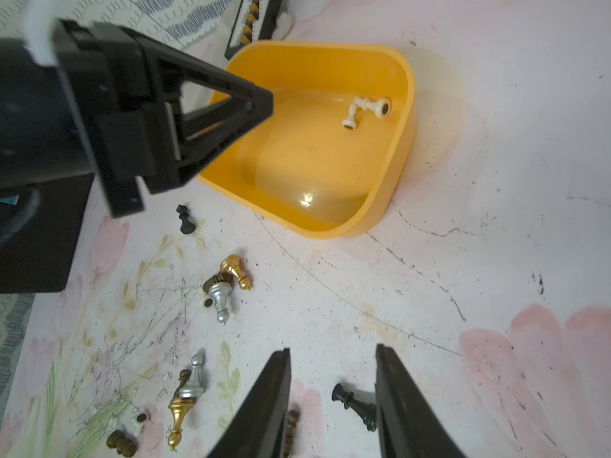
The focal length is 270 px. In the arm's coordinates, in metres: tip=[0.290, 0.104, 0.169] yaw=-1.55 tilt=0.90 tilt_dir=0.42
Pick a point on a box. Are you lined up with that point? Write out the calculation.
Box: pixel (403, 137)
Going straight down, the gripper lands at: (414, 335)
Gap right in the picture ≈ 0.016 m, after correcting for the viewing angle (in raw pixels, the point is left of the landing spot)
Gap up in the picture ≈ 0.137 m
Picture right, in the arm's axes = (cos(yaw), sin(yaw)) = (cos(-1.55), sin(-1.55)) = (0.021, -1.000)
Picture up, in the arm's axes = (-sin(yaw), cos(yaw)) = (1.000, 0.021)
Move = gap right * picture right + gap up * picture up = 0.016 * (0.021, -1.000) + 0.137 * (1.000, 0.021) = (0.137, -0.013) m
Goal = tip + move = (0.290, 0.104) + (0.137, -0.013) = (0.427, 0.091) m
Distance to move = sqrt(0.137^2 + (-0.013)^2) = 0.138 m
Lined up (within 0.02 m)? 0.138 >= 0.02, so no
